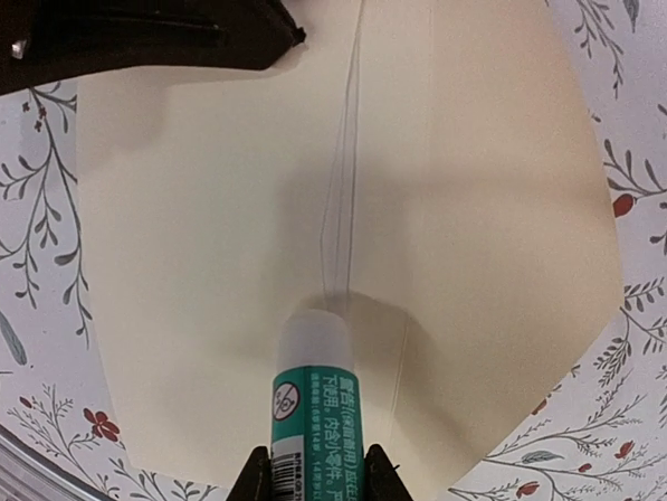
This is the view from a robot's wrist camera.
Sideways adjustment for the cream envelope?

right: 1.8 inches

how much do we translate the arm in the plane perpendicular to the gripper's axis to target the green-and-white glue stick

left: 0.0 inches; up: 0.7 inches

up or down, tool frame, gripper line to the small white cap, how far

up: 1.3 inches

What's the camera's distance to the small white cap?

about 3.7 inches

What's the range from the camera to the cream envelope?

about 3.9 inches

